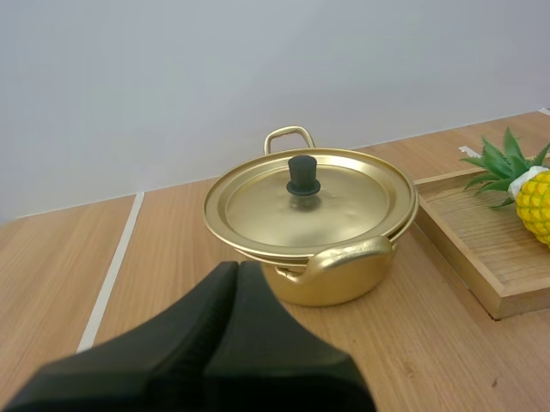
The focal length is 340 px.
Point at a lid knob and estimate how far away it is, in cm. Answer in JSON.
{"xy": [302, 166], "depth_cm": 26.3}
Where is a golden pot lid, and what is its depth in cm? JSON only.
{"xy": [352, 196], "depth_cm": 26.5}
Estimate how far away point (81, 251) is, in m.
0.383
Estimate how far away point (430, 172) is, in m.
0.412
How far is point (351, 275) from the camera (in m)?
0.237
